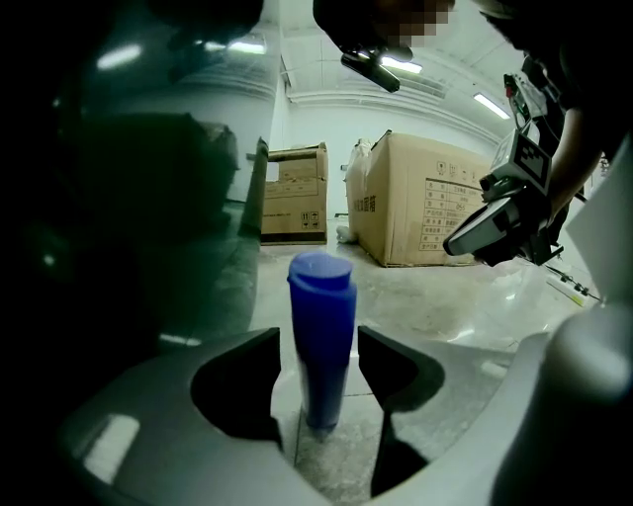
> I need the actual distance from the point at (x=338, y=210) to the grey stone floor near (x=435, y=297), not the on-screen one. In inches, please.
102.9 in
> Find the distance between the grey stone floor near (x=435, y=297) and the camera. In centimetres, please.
29.2 cm
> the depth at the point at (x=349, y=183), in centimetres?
82.8 cm
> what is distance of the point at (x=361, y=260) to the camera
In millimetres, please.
543 mm
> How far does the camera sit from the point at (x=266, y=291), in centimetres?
34.3 cm
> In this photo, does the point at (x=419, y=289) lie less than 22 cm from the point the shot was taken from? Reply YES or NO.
NO
